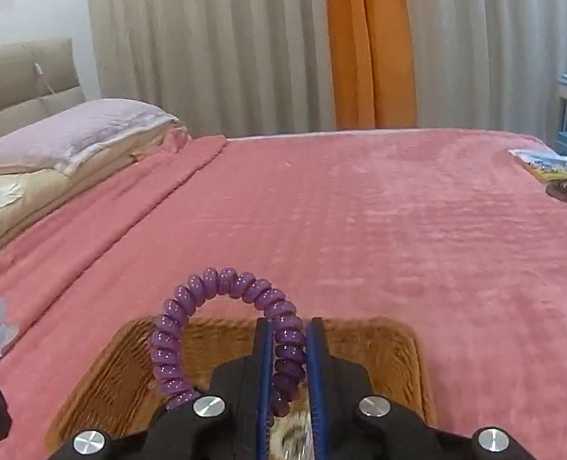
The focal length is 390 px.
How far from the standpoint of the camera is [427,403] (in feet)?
0.789

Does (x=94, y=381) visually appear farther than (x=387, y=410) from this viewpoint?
Yes

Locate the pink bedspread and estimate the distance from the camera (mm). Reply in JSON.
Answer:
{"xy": [417, 240], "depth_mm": 583}

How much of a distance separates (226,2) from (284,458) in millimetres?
2059

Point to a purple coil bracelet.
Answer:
[222, 285]

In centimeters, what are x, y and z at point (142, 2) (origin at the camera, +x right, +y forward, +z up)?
(-81.3, 183.7, 130.9)

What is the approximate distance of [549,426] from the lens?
246mm

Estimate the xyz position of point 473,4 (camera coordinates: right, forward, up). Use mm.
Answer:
(963, 1567, 1165)

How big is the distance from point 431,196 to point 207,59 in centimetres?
162.5

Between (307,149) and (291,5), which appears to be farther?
(291,5)

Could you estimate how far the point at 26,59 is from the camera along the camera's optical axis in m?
1.264

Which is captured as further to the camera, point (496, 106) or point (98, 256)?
point (496, 106)

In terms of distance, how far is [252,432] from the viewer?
0.071m

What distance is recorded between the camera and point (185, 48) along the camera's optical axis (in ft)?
6.330

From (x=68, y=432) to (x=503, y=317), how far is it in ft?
1.501

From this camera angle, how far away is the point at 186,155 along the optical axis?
1.266m

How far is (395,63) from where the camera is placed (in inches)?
70.07

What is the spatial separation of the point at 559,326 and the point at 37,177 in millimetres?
1039

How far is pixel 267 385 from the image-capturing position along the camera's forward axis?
0.290 feet
